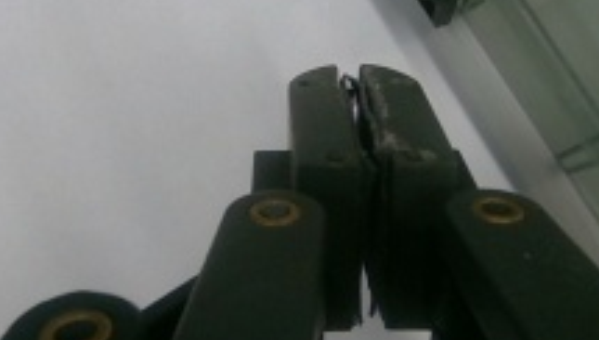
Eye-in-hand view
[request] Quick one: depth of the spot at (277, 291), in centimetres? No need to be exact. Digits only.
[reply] 6
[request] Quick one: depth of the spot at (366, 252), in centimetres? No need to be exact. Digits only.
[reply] 9
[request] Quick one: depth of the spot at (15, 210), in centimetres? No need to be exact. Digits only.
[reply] 17
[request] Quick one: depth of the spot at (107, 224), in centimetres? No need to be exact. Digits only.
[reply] 17
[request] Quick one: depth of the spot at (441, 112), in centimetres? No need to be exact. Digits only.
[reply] 16
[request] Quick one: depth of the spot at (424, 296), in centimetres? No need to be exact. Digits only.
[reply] 8
